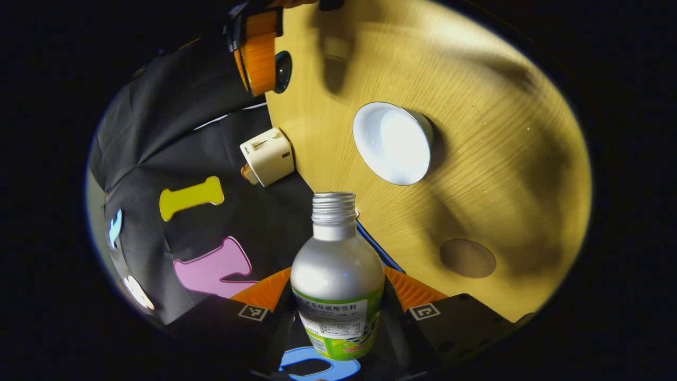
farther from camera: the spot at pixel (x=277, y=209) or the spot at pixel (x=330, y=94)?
The spot at pixel (x=277, y=209)
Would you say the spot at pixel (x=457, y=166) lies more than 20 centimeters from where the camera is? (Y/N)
N
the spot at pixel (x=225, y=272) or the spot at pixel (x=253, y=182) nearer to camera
The spot at pixel (x=225, y=272)
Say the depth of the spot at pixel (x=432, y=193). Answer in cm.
About 16.9 centimeters
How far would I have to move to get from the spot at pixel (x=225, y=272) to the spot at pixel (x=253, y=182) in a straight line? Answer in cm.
About 39.1 centimeters
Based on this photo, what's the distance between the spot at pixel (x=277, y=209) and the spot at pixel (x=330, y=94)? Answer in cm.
About 47.1 centimeters
